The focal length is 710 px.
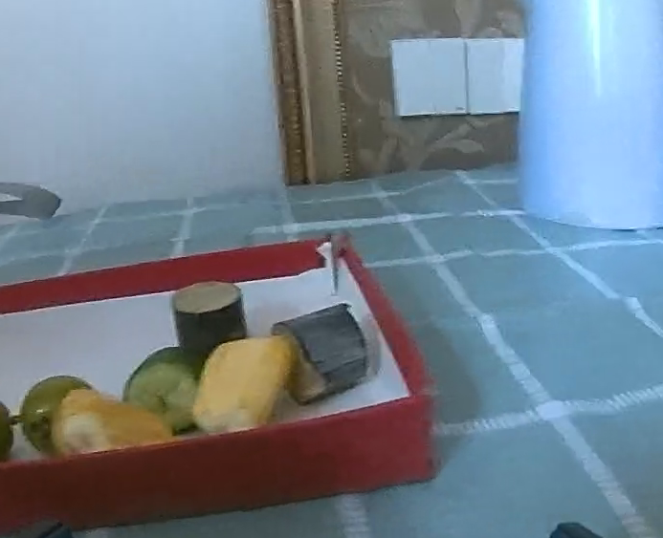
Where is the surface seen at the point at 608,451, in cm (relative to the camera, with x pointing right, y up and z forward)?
(10.5, -6.7, 24.9)

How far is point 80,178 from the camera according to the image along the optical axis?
2.792 feet

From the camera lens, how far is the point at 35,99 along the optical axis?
0.817 meters

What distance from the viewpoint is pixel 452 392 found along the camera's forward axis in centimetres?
30.5

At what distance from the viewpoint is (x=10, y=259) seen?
0.561 m

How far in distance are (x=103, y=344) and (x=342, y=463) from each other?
181mm

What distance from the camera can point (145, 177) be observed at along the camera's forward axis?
86.3 cm

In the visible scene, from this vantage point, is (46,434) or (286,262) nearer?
(46,434)

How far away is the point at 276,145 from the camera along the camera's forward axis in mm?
874

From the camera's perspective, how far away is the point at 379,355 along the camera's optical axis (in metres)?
0.310

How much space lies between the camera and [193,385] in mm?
279

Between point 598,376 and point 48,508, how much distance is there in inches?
9.36

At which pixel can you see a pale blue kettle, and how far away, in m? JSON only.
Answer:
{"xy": [614, 83], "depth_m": 0.514}

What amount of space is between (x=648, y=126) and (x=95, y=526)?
48.5 centimetres

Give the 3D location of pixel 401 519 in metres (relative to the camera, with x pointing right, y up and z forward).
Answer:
(0.023, -0.082, 0.224)

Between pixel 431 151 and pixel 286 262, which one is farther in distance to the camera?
pixel 431 151

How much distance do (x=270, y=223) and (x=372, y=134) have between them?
26.1 centimetres
